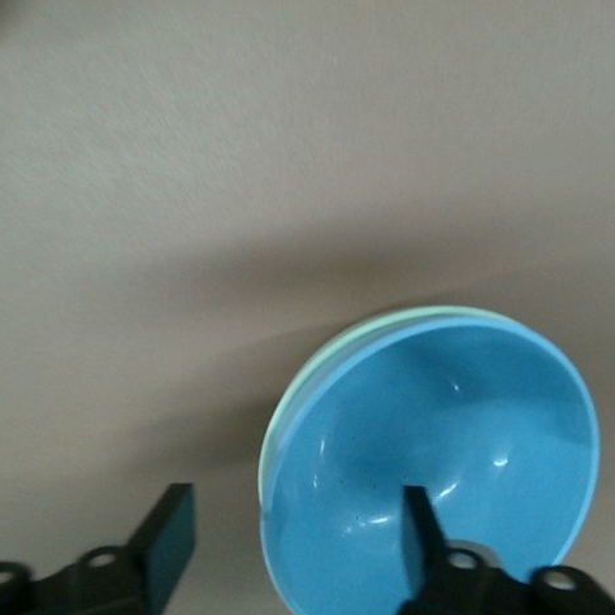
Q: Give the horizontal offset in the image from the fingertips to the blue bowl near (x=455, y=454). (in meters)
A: 0.07m to the right or so.
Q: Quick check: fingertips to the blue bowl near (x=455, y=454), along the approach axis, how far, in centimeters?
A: 7cm more.
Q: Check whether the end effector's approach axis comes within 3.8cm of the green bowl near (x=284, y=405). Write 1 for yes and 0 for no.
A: 1
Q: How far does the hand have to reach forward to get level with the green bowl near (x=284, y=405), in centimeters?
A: Approximately 3cm.
